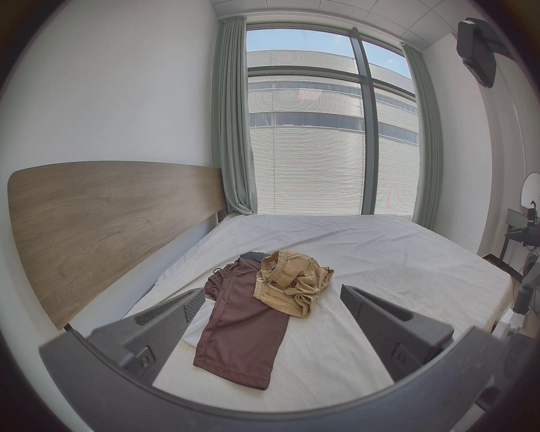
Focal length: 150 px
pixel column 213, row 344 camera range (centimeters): 26
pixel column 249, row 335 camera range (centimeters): 30
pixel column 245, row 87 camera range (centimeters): 113
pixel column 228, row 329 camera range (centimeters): 31
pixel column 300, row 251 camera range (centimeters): 74
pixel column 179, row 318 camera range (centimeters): 6
